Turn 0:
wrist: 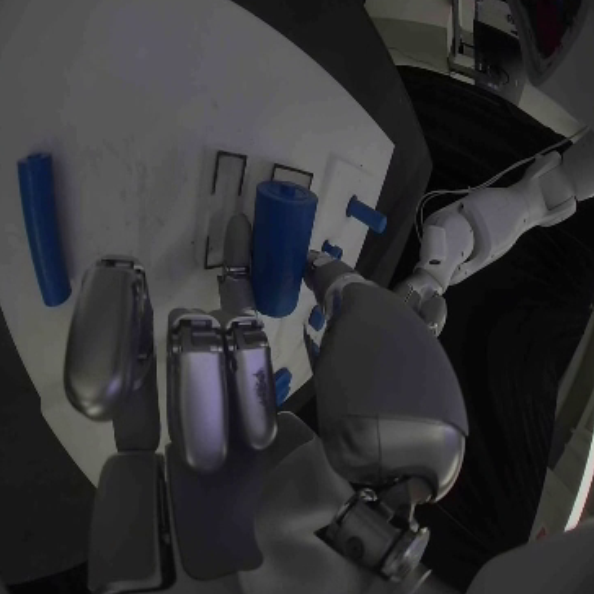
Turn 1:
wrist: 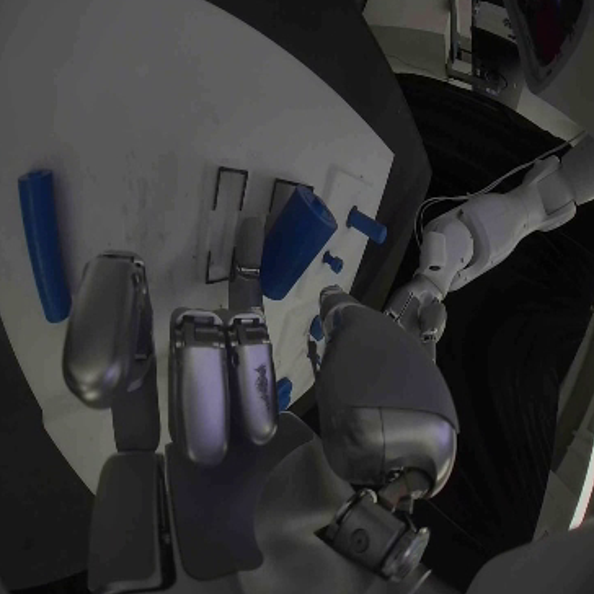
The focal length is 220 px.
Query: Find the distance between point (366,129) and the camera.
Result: 207 mm
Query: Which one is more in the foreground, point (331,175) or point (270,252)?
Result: point (270,252)
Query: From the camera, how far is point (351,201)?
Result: 233 mm
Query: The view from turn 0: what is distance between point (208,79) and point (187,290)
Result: 102 mm
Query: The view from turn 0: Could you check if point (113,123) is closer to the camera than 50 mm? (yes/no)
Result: no
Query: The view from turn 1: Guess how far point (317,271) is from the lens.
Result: 238 mm
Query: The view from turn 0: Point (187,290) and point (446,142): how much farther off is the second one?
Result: 843 mm
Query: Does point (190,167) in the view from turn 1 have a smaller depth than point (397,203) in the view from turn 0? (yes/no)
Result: yes
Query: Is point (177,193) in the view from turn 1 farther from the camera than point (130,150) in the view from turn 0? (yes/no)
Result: yes
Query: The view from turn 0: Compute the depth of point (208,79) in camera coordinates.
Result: 83 mm
